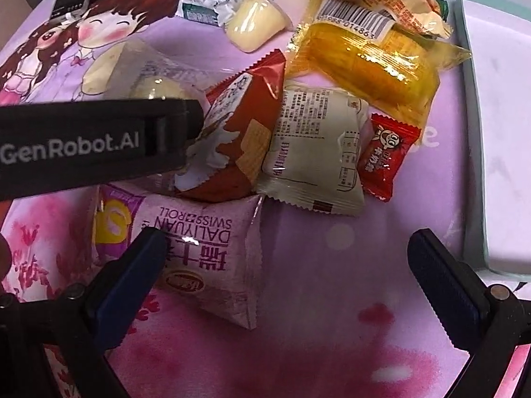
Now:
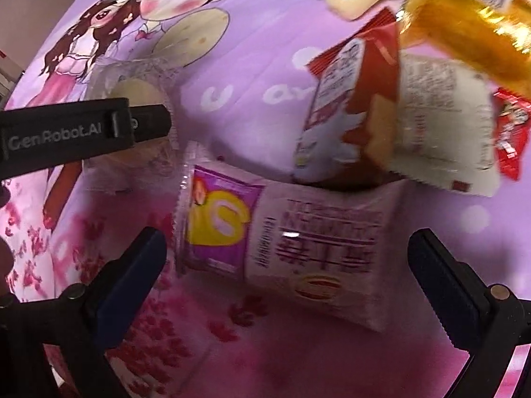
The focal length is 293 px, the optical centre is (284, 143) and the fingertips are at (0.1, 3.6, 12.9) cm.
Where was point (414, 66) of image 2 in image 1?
[290, 96]
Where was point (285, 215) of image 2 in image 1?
[156, 219]
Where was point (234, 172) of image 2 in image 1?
[126, 185]
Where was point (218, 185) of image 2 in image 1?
[112, 195]
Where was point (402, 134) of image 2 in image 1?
[267, 158]
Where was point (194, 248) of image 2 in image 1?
[96, 246]
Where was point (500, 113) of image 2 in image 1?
[373, 137]
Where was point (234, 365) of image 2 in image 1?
[136, 354]
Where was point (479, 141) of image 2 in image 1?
[339, 165]
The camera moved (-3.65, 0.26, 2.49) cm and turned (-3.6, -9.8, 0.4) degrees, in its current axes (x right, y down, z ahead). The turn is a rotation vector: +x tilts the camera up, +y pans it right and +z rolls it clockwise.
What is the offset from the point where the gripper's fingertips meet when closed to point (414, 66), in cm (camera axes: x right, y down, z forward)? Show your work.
Same point in image 1: (290, 96)
Lens distortion: too large to triangulate
Depth ~ 13.9 cm
Right of the camera ~ 6.8 cm
Down from the camera ~ -4.1 cm
From the fingertips = (right, down, depth) - fingertips = (6.8, -4.1, 13.9) - (0.1, 3.6, 12.9) = (6.7, -7.7, 1.0) cm
Would the fingertips close on that exact spot? no
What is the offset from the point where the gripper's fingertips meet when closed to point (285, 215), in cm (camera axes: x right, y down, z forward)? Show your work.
Same point in image 1: (156, 219)
Lens distortion: too large to triangulate
Depth ~ 10.2 cm
Right of the camera = (x - centre x) * depth / focal length = (285 - 284) * 10.2 / 293 = 0.0 cm
Down from the camera = (y - centre y) * depth / focal length = (215 - 143) * 10.2 / 293 = 2.5 cm
From the fingertips = (right, down, depth) - fingertips = (0.0, 2.5, 10.2) - (0.1, 3.6, 12.9) = (-0.1, -1.1, -2.7) cm
Would the fingertips close on that exact spot? maybe
